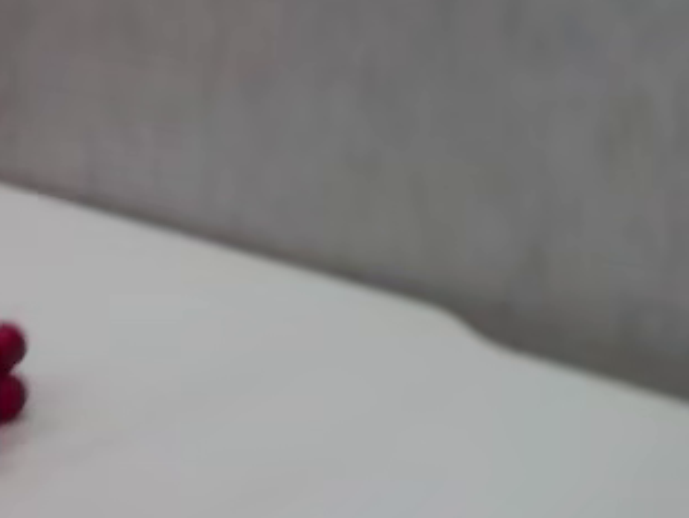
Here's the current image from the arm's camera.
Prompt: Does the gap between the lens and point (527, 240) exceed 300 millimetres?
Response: Yes.

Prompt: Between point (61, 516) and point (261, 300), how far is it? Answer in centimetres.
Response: 22.8 centimetres.

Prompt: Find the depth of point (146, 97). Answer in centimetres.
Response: 76.3 centimetres.

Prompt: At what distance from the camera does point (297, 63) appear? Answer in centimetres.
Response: 69.4 centimetres.

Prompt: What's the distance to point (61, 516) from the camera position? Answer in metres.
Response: 0.450 metres.

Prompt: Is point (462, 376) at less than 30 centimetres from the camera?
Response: No.

